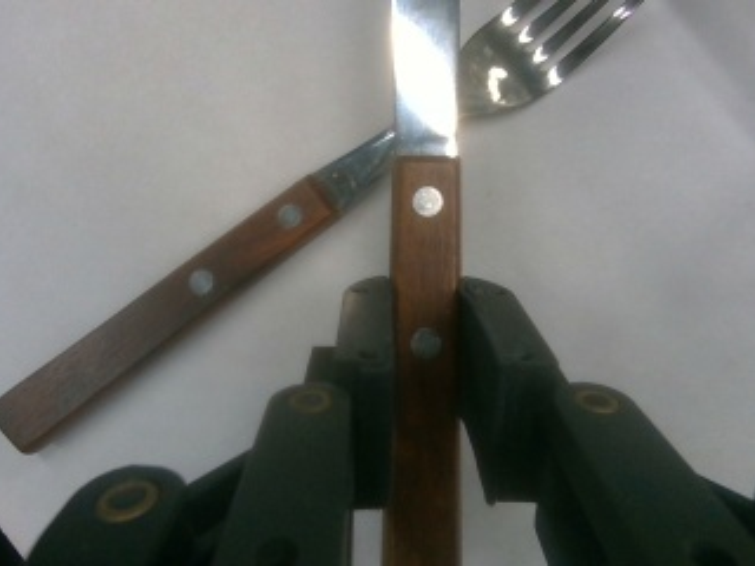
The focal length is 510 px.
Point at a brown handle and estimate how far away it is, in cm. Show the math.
Pixel: (41, 402)
Edge pixels: (6, 431), (322, 192)
Span in the image = sqrt((322 - 6)^2 + (431 - 192)^2) = 396 px
Real span: about 9.7 cm
Depth = focal length * real span / span in the image = 510 * 9.7 / 396 = 12.5 cm
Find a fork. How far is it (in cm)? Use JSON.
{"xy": [536, 41], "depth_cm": 13.6}
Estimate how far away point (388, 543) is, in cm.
8.4
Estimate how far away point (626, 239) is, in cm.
13.4
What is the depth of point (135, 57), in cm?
13.8
